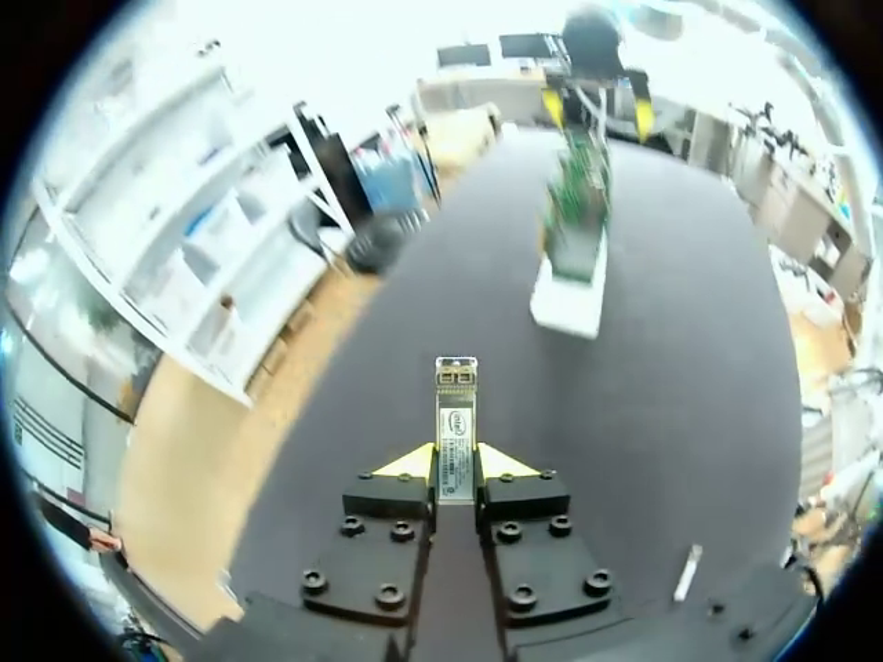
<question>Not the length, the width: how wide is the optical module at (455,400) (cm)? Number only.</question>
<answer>1.6</answer>
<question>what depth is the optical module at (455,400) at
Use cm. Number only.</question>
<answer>11.3</answer>
